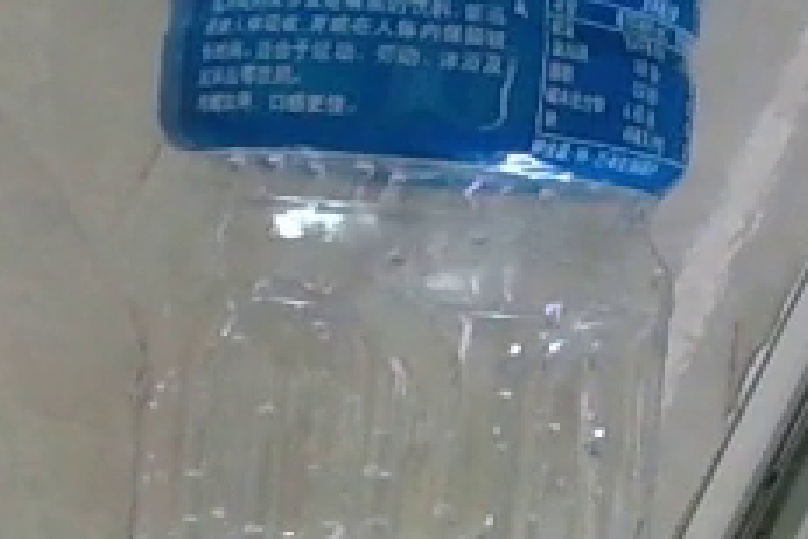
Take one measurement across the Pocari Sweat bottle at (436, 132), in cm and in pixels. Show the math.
Real size ≈ 5.8 cm
Edge pixels: (164, 113), (687, 151)
Size in the image = √((687 - 164)² + (151 - 113)²) = 524 px
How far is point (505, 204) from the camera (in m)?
0.143
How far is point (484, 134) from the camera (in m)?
0.138
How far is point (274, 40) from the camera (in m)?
0.140
